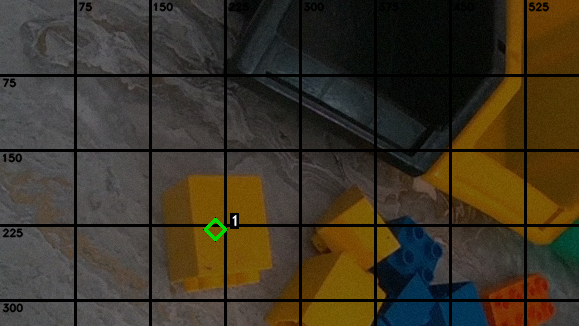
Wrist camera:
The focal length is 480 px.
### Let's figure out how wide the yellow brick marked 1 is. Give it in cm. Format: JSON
{"value_cm": 4.2}

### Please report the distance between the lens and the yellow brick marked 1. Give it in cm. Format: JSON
{"value_cm": 18.6}

